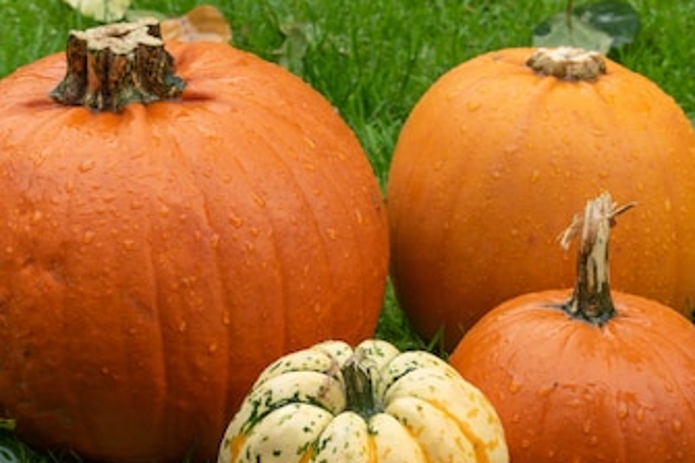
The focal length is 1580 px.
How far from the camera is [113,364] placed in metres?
2.76

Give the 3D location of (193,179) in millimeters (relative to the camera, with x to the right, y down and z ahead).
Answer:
(-270, -91, 2780)

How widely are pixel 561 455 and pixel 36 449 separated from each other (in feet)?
3.30

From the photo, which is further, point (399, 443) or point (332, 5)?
point (332, 5)

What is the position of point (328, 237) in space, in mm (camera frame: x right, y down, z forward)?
(-34, 11, 2872)

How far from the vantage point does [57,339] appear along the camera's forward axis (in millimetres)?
2747

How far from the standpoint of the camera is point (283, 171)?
2863 mm

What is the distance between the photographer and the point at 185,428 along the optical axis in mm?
2869

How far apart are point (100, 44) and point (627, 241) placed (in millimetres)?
1075

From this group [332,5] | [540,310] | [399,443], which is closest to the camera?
[399,443]

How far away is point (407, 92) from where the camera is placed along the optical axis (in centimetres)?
431

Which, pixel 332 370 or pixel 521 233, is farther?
pixel 521 233

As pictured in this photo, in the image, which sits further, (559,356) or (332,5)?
(332,5)

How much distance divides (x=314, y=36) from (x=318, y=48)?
196 millimetres

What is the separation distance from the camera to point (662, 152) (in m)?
3.10

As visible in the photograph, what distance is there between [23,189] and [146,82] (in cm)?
33

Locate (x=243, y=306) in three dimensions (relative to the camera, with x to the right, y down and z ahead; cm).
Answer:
(-18, 13, 279)

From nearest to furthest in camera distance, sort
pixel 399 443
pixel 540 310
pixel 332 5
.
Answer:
pixel 399 443, pixel 540 310, pixel 332 5

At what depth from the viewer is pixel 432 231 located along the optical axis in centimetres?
316

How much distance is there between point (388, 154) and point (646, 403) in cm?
153

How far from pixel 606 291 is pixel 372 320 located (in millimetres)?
497

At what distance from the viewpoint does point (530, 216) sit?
10.0 feet

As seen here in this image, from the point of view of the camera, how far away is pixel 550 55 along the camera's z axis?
3218 millimetres
